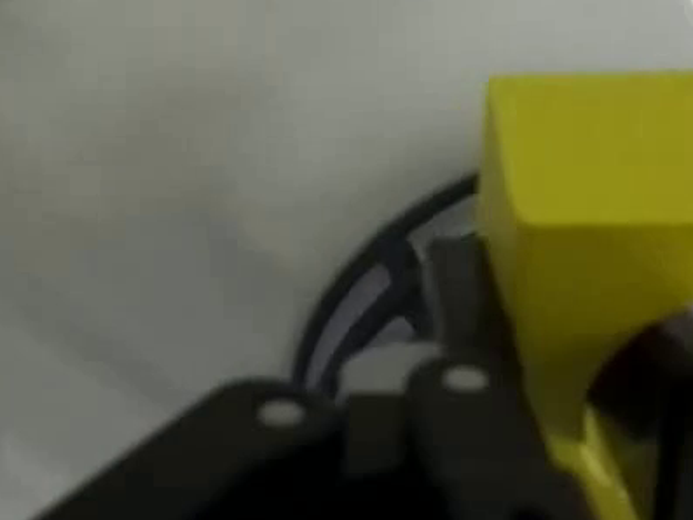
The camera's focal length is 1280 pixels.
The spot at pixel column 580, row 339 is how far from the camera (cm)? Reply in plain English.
The spot at pixel column 580, row 339 sits about 14.6 centimetres away.
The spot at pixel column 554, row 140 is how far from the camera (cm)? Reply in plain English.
The spot at pixel column 554, row 140 sits about 14.4 centimetres away.
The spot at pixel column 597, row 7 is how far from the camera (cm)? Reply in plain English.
The spot at pixel column 597, row 7 sits about 26.1 centimetres away.
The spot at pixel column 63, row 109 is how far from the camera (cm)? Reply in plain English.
The spot at pixel column 63, row 109 sits about 26.2 centimetres away.
